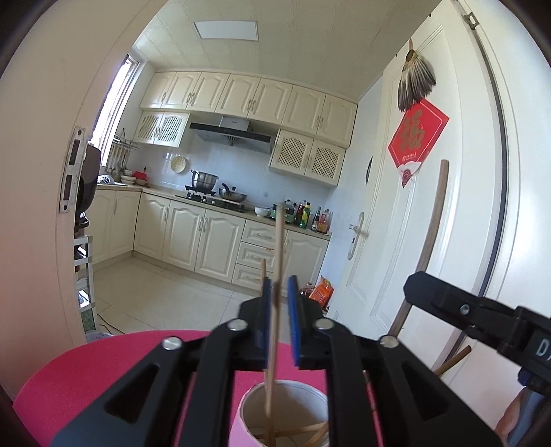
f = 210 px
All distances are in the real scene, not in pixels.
Can you estimate how far the point at x=124, y=340 is from the point at x=132, y=159? -> Roughly 2.80m
Estimate how far from the lens the point at x=344, y=146 is. -> Roughly 2.08m
Does the point at x=124, y=340 fall at a range of less than 0.12m from the camera? (Y/N) -> N
Straight-line distance, the point at x=295, y=171 to the point at x=100, y=195? -> Roughly 1.91m
